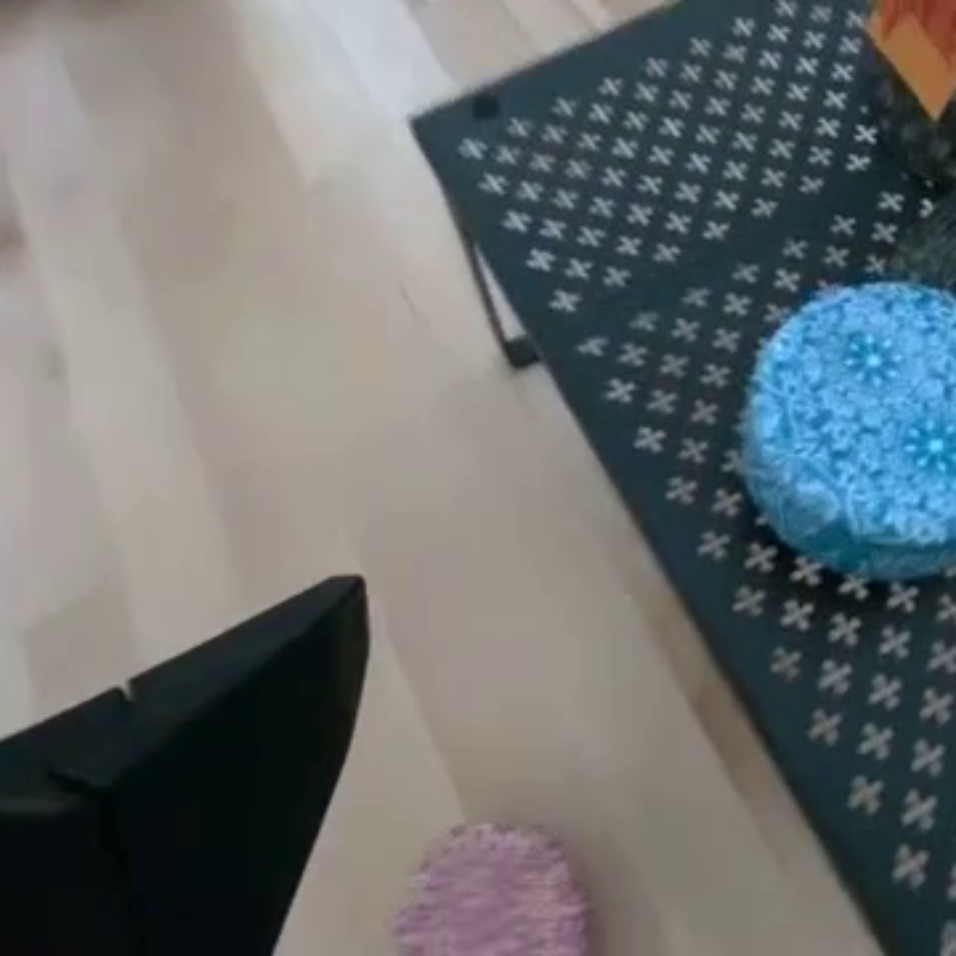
How far should the hand move laterally to line up with the blue patterned round holder seen at (898, 426)?
1) right 0.052 m 2) left 0.052 m
1) right 0.052 m
left/right distance from the fingertips to the purple-speckled holder seen at (497, 904)
1) left 0.042 m 2) right 0.042 m
1) left 0.042 m
The purple-speckled holder seen at (497, 904) - up or down from the gripper axis in the wrist image?
1) down 2) up
1) down
